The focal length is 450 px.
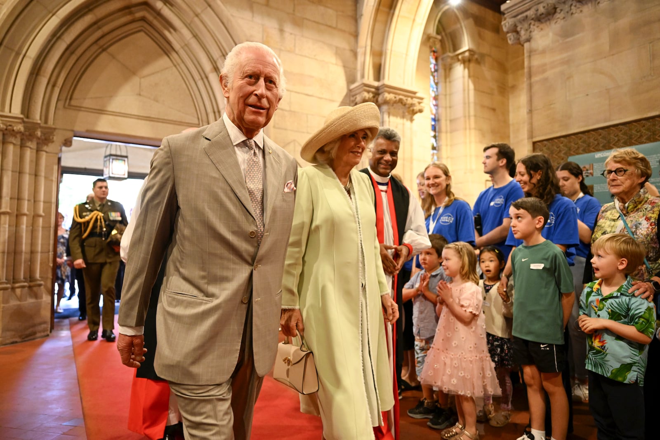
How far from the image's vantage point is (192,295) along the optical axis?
1571 mm

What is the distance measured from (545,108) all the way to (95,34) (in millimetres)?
6048

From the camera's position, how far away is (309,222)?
2225 millimetres

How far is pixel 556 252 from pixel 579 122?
107 inches

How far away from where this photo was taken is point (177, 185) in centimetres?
163

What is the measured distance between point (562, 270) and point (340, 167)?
1518 mm

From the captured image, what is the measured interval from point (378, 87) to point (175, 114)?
11.0 feet

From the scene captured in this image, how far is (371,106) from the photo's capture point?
7.61 ft

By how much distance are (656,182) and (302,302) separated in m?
3.92

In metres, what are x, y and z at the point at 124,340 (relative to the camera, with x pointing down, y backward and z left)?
(0.43, -1.62, 0.73)

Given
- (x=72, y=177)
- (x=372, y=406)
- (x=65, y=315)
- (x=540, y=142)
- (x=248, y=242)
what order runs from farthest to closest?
1. (x=72, y=177)
2. (x=65, y=315)
3. (x=540, y=142)
4. (x=372, y=406)
5. (x=248, y=242)

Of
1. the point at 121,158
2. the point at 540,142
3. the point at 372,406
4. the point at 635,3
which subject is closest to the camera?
the point at 372,406

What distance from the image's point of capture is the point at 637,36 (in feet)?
14.5

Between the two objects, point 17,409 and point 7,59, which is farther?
point 7,59

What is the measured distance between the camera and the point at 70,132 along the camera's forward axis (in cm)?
632

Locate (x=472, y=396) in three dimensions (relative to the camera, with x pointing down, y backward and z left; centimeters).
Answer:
(113, -289, -91)

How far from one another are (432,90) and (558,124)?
6.35 meters

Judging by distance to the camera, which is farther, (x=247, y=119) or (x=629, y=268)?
(x=629, y=268)

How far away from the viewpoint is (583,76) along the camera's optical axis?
480 centimetres

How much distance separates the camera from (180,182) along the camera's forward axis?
1.63 meters

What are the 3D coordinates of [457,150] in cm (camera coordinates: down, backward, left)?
(-163, -1057, -297)

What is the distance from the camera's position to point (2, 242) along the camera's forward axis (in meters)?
5.50

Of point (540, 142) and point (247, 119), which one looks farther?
point (540, 142)
